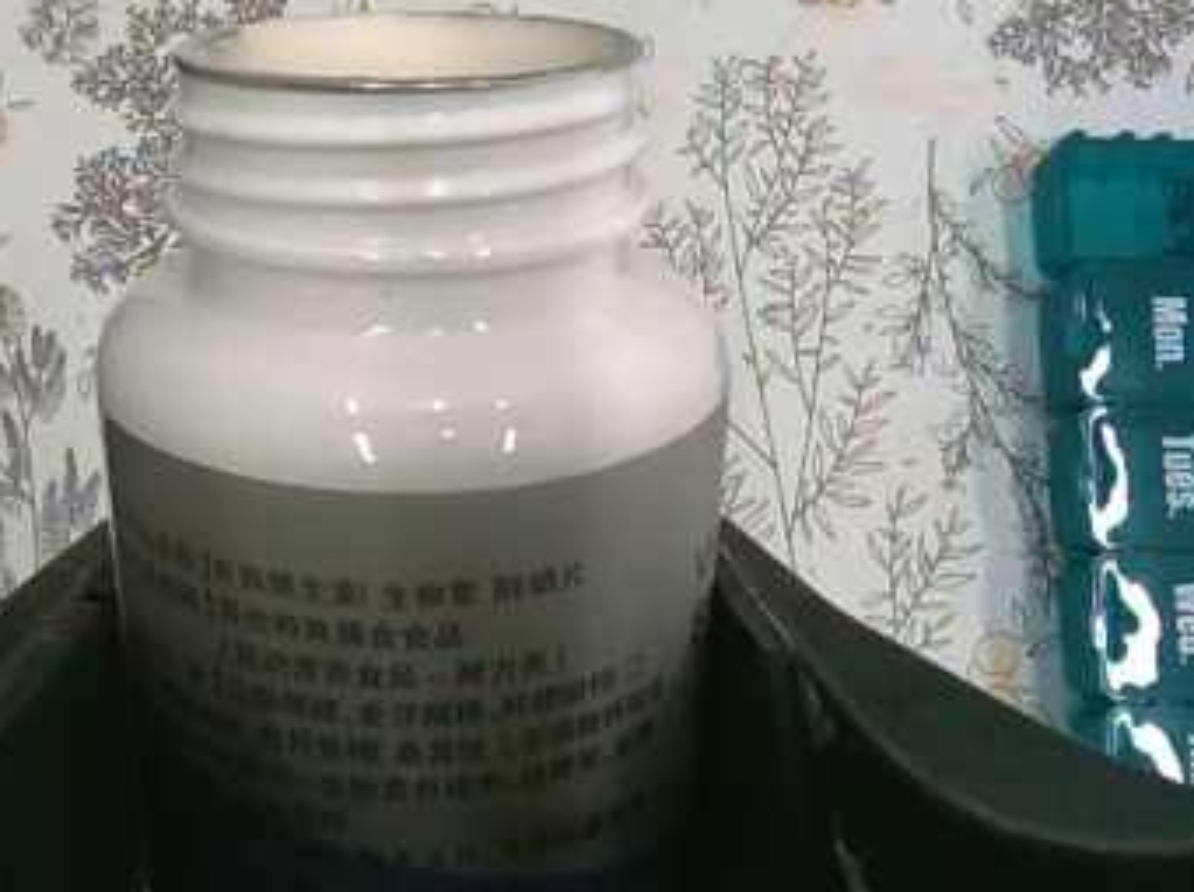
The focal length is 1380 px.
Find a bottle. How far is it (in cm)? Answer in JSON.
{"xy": [414, 407], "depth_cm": 9.0}
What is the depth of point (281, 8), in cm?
30.8
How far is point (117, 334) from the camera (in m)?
0.103
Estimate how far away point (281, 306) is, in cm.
9.3
